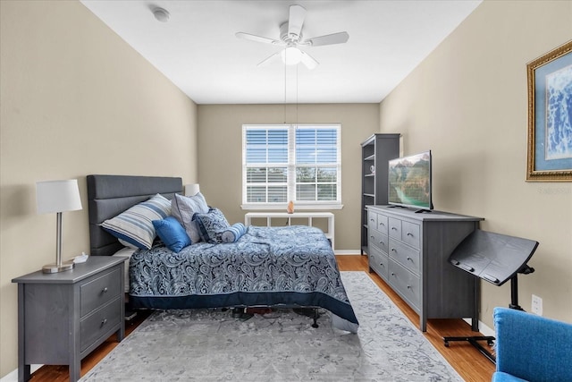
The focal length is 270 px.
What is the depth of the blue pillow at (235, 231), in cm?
271.3
